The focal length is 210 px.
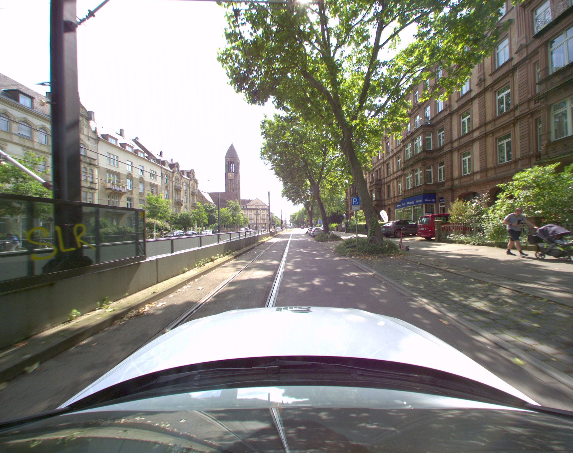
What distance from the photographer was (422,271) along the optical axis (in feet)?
21.5

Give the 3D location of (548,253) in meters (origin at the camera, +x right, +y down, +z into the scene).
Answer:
(8.82, 0.94, 7.32)

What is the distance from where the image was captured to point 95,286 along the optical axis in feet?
12.4

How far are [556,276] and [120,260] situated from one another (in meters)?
9.91

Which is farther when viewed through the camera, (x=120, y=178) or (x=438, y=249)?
(x=120, y=178)

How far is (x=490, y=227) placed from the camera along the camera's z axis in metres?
10.9

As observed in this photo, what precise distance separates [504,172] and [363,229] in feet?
53.9

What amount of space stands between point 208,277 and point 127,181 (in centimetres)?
4631

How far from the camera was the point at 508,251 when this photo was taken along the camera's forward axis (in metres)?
8.61

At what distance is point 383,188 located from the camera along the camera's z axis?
37437 mm

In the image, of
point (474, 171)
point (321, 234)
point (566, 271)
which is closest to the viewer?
point (566, 271)

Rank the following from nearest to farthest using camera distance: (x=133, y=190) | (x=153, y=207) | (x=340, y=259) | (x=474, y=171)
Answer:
(x=340, y=259) → (x=474, y=171) → (x=153, y=207) → (x=133, y=190)

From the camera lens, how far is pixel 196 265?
7669 millimetres

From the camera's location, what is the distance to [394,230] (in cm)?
2095

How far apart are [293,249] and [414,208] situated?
20912 mm

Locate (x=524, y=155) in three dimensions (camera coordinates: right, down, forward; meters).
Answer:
(16.01, -4.69, 14.66)

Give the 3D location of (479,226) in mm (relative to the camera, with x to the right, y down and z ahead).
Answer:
(11080, 53, 12563)

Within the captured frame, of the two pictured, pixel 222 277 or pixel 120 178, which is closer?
pixel 222 277

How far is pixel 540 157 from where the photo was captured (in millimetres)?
12612

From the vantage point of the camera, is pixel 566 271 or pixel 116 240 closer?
pixel 566 271

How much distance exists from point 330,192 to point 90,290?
1944 inches

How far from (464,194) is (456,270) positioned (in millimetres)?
19225

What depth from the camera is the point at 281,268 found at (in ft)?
25.9
